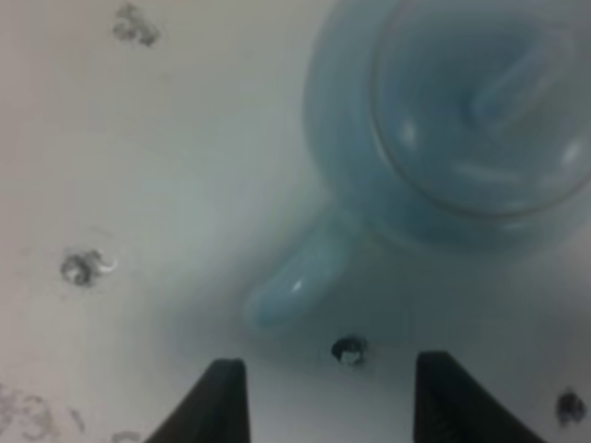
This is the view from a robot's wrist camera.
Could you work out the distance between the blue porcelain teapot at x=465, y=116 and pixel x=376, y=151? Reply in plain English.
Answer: It's about 2.7 cm.
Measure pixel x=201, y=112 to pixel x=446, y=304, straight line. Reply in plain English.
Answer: Around 9.5 cm, point to point.
